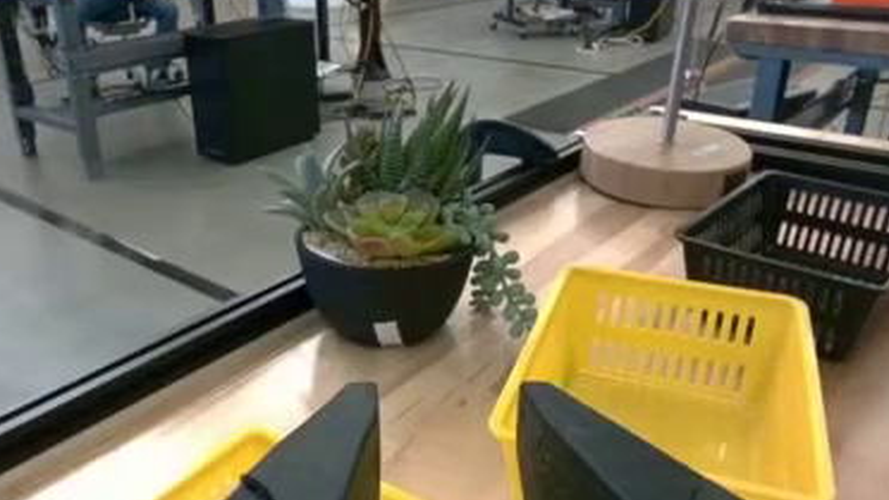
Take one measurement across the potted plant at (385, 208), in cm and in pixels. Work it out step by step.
Real span ≈ 12.9 cm
Edge pixels: (358, 127), (429, 336)
Span in the image = √((429 - 358)² + (336 - 127)²) = 221 px
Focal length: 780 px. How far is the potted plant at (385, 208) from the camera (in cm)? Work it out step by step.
Depth = focal length · real span / span in the image = 780 · 12.9 / 221 = 45.5 cm
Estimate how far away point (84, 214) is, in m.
3.027
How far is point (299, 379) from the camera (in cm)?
41.7
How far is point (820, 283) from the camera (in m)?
0.399
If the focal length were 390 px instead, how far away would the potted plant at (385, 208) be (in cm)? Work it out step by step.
Depth = focal length · real span / span in the image = 390 · 12.9 / 221 = 22.8 cm
